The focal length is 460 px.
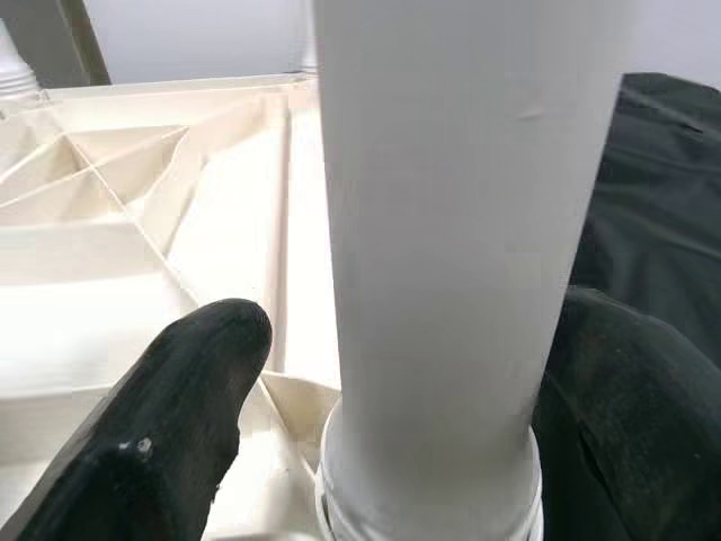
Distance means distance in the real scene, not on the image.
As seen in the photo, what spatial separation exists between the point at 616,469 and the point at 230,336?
0.211 feet

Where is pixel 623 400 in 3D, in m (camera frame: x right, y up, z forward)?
(0.039, -0.020, 0.067)

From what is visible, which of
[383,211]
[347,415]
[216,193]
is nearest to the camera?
[383,211]

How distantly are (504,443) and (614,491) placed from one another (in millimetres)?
16

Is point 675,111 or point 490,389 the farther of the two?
point 675,111

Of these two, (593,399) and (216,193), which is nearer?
(593,399)

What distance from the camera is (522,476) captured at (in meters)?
0.079

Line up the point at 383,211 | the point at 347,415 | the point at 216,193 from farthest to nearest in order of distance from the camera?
the point at 216,193
the point at 347,415
the point at 383,211

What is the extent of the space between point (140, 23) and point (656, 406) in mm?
549

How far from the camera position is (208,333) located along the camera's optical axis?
0.077m

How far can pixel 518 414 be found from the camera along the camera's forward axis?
72 mm

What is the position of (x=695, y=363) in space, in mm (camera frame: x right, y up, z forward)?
(47, -14, 64)

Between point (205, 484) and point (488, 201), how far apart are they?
5.6 cm

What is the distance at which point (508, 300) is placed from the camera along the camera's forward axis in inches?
2.39

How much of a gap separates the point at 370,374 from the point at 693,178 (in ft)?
0.993

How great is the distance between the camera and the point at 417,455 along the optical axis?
2.89 inches

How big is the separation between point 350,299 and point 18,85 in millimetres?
493

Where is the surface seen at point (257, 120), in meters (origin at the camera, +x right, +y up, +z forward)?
(-0.085, 0.120, 0.379)

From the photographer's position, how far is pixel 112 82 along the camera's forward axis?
0.499 metres

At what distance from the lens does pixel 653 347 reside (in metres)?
0.068

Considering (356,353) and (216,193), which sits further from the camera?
(216,193)

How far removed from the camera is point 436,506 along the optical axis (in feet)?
0.251

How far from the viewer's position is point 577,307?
0.256 feet
